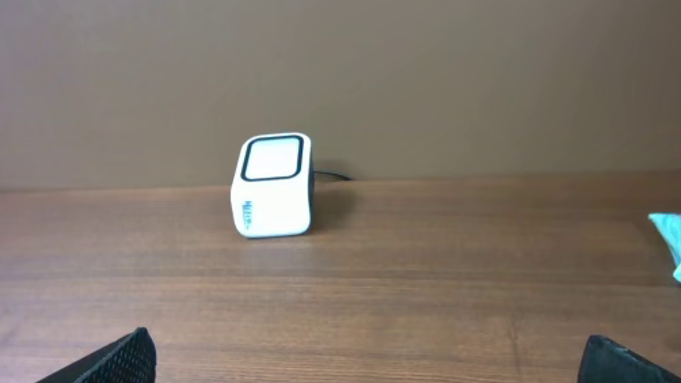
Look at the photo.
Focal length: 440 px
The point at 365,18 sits 55cm from the camera.
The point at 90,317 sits 42cm from the camera.
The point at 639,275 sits 38cm from the camera.
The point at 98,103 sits 66cm from the camera.
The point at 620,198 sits 51cm from the camera.
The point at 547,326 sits 34cm from the camera.
